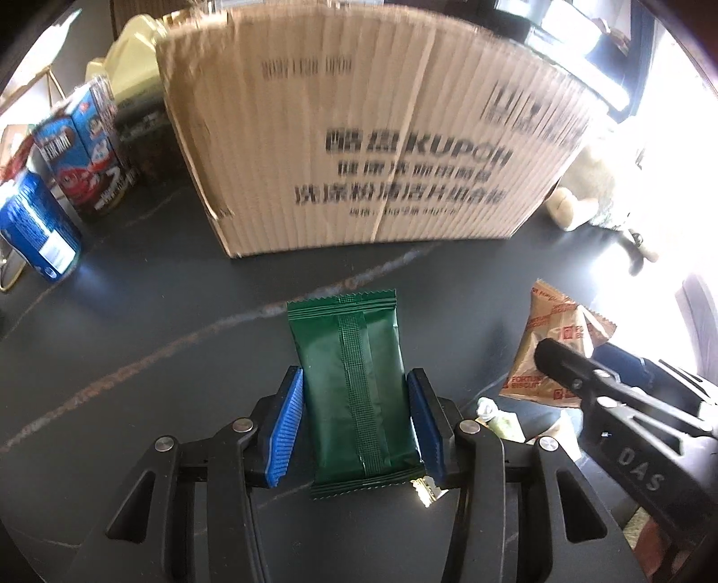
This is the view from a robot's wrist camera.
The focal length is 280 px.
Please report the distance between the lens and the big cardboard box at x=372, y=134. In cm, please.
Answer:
10.7cm
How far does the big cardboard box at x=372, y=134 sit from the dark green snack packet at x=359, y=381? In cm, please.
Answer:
11.1cm
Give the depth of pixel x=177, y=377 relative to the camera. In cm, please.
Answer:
14.1cm
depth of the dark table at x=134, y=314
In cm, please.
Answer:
15.3cm
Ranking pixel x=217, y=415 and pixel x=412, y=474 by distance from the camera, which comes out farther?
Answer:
Pixel x=217, y=415
